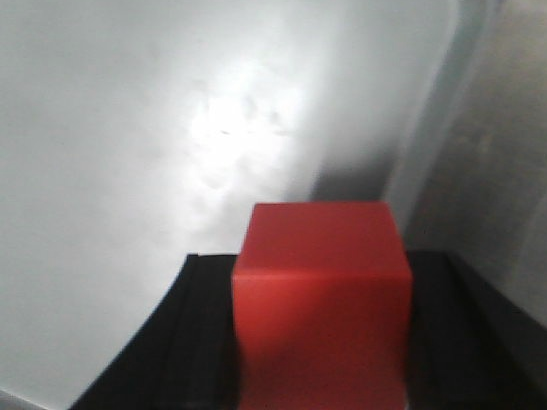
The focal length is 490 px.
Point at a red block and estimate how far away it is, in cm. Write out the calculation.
Position in the image: (323, 274)
Edge pixels: (234, 306), (409, 306)
Span in the image = 409 - 234 = 175 px
Real span ~ 3.3 cm
Distance = focal length * real span / span in the image = 490 * 3.3 / 175 = 9.2 cm
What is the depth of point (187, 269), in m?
0.104
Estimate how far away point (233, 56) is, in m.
0.196
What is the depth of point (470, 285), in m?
0.095
